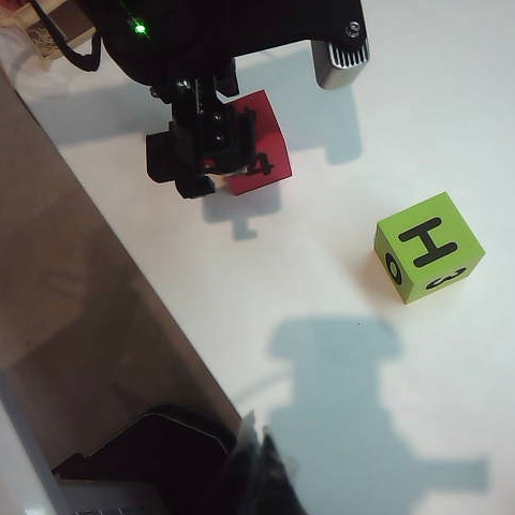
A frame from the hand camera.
> Please say distance from gripper finger tip until the green block seen at (428, 249). Answer in a sentence.
The straight-line distance between the gripper tips and the green block seen at (428, 249) is 24.2 centimeters.
> Please say distance from gripper finger tip until the red block seen at (270, 144). Answer in a sentence.
The straight-line distance between the gripper tips and the red block seen at (270, 144) is 28.8 centimeters.
